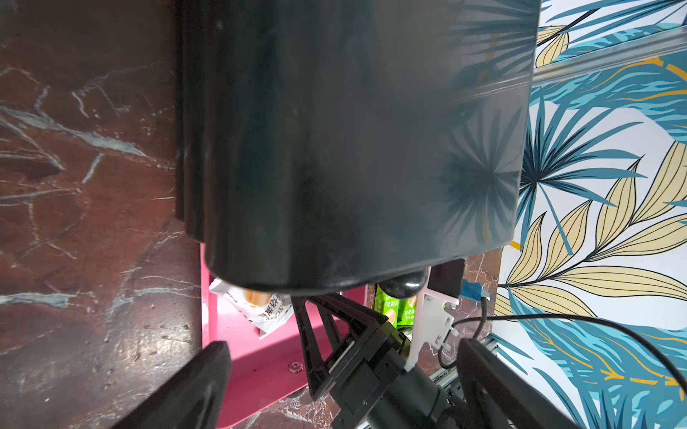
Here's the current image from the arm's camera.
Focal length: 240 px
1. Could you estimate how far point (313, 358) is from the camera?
7.3 in, roughly.
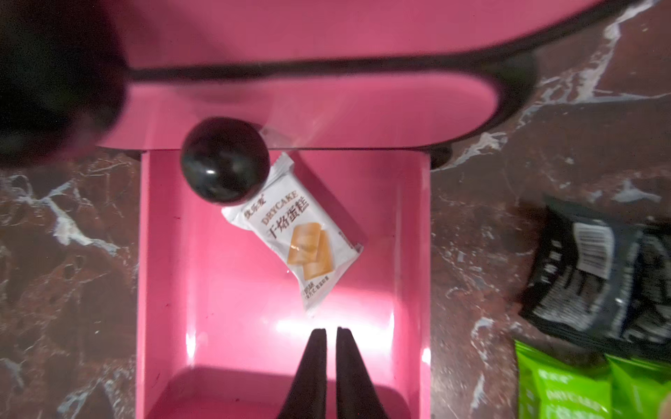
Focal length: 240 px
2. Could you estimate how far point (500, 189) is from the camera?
6.4 in, roughly.
